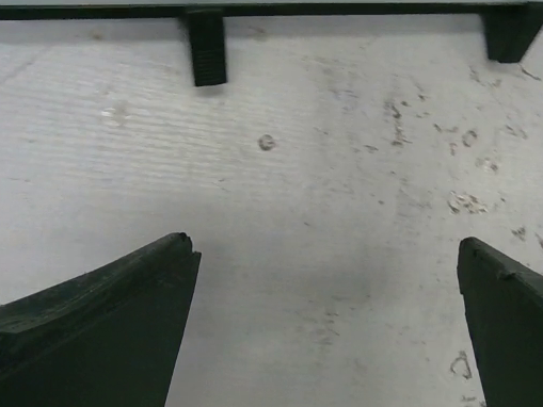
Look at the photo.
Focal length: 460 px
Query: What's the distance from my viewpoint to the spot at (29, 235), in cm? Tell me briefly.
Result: Looking through the camera, the spot at (29, 235) is about 19 centimetres away.
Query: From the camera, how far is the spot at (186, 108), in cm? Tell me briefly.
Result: Measured from the camera, the spot at (186, 108) is 19 centimetres away.
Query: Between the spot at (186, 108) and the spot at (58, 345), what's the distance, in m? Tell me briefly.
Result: Measured in 3D, the distance from the spot at (186, 108) to the spot at (58, 345) is 0.13 metres.
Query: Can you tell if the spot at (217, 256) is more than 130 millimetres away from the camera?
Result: Yes.
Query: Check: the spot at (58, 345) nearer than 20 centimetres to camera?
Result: Yes.
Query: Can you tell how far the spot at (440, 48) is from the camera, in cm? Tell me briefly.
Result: The camera is separated from the spot at (440, 48) by 21 centimetres.
